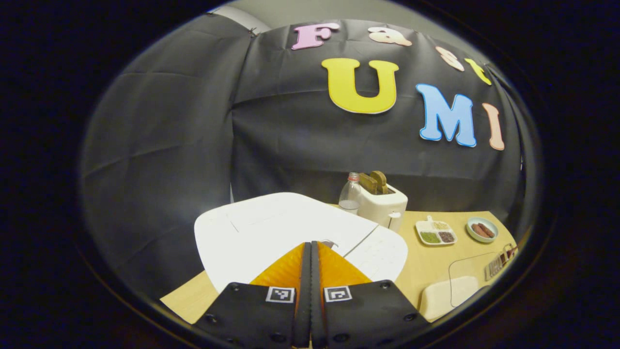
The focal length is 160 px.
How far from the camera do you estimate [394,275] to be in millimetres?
113

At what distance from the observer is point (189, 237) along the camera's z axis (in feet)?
1.685

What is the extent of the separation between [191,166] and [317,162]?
0.585m

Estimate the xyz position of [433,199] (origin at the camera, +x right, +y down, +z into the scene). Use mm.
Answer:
(573, 125, 551)

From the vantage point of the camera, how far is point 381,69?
18.69 inches

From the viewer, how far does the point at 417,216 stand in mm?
560

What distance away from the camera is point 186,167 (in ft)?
1.723

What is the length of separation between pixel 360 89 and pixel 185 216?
1008mm

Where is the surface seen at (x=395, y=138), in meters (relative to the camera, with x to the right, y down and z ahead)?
(0.345, -0.174, 0.547)

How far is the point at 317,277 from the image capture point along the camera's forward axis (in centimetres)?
8.5

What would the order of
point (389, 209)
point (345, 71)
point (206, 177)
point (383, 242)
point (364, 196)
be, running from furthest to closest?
point (206, 177) → point (345, 71) → point (364, 196) → point (389, 209) → point (383, 242)

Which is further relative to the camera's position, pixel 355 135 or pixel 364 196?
pixel 355 135

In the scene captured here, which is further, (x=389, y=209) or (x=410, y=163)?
(x=410, y=163)

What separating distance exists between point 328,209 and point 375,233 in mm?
120

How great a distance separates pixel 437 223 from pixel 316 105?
0.790 meters

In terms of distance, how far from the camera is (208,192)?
2.130ft

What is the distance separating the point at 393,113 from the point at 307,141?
39.6cm

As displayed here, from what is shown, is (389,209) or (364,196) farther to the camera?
(364,196)

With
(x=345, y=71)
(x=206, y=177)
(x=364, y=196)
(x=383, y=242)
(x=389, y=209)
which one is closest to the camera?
(x=383, y=242)

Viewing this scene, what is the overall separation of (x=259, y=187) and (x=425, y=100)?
0.946 meters

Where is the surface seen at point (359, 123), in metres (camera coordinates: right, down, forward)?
(0.200, -0.245, 0.581)

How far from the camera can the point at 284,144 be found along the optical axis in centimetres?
69.4

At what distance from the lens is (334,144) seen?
0.632m
